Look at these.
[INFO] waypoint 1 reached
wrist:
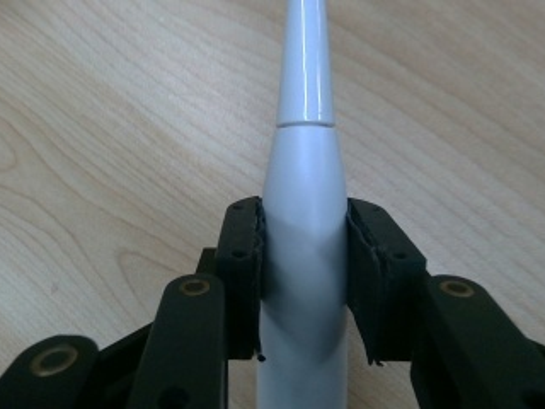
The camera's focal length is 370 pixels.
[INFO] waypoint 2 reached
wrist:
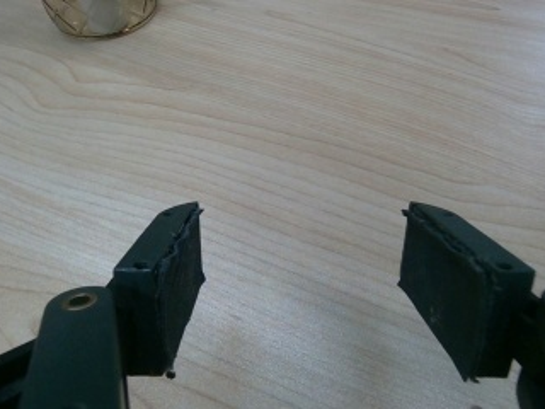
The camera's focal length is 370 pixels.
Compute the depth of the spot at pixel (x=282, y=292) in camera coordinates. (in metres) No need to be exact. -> about 0.14 m
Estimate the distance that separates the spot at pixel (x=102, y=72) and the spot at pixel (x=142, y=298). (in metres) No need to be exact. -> about 0.19 m
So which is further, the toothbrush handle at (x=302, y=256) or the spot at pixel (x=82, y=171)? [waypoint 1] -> the spot at pixel (x=82, y=171)
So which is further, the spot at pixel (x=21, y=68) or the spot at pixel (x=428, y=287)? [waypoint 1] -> the spot at pixel (x=21, y=68)
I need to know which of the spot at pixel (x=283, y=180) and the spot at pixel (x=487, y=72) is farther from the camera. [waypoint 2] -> the spot at pixel (x=487, y=72)
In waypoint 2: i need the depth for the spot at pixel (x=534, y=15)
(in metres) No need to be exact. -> about 0.23 m
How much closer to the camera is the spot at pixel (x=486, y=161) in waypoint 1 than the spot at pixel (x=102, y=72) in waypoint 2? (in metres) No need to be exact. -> 0.09 m
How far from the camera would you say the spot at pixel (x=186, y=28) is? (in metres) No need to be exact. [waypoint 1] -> about 0.14 m
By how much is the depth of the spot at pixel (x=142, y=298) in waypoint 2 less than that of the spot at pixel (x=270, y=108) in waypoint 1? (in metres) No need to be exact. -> 0.07 m
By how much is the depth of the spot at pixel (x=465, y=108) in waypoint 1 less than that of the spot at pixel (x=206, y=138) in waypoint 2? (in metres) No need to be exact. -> 0.05 m
